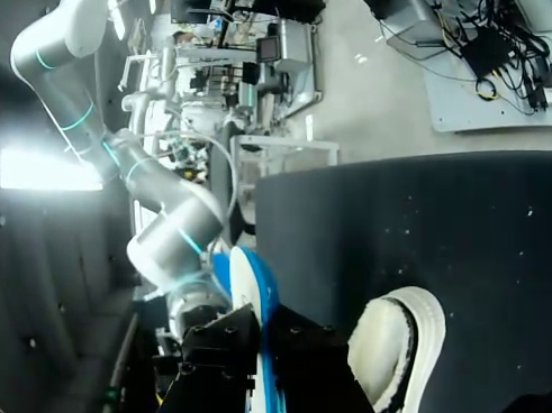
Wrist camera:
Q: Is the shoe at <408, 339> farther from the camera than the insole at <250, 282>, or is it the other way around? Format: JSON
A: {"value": "shoe"}
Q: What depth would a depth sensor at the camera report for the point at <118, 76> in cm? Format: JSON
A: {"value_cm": 363}
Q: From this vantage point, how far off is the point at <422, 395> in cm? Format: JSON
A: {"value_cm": 15}
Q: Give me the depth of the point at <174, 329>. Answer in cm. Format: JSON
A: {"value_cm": 27}
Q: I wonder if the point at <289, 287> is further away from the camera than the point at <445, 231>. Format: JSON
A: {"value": true}
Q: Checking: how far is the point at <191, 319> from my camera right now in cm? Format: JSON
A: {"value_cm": 25}
